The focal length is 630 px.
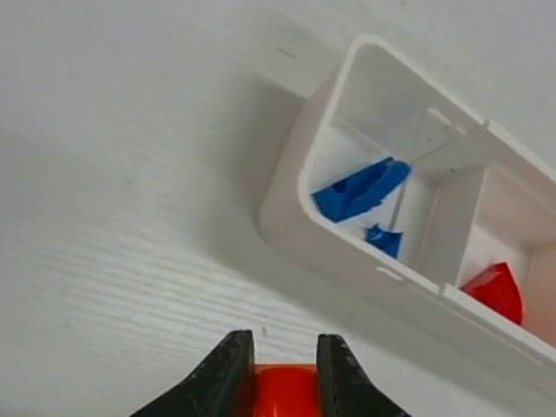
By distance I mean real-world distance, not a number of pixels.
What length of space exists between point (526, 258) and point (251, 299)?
7.55 inches

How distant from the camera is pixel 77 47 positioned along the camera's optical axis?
0.951 feet

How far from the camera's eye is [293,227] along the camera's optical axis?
0.274m

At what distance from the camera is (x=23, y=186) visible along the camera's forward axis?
265 millimetres

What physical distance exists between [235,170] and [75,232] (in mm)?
82

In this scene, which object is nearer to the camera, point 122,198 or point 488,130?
point 122,198

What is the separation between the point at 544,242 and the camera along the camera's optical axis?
375 mm

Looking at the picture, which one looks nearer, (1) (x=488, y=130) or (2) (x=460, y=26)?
(1) (x=488, y=130)

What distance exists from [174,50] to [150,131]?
0.145 feet

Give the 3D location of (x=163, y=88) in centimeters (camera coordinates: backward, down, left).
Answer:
(-30.4, -5.5, 5.3)

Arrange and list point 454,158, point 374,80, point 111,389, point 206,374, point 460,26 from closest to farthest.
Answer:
point 206,374
point 111,389
point 374,80
point 454,158
point 460,26

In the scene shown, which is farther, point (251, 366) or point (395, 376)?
point (395, 376)

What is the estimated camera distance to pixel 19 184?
0.866ft

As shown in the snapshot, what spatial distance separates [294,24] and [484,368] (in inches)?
8.80

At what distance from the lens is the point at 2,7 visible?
27.9 cm

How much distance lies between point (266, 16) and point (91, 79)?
102mm

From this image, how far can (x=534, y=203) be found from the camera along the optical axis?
0.348 m

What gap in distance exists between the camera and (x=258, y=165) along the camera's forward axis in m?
0.318

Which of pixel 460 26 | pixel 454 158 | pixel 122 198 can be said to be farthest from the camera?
pixel 460 26

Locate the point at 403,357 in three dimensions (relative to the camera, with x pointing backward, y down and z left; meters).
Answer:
(-0.331, 0.081, -0.068)

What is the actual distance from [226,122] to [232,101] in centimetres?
1.2

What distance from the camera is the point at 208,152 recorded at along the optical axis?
307 mm

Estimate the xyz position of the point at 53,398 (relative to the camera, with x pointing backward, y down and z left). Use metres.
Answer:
(-0.248, 0.076, 0.090)
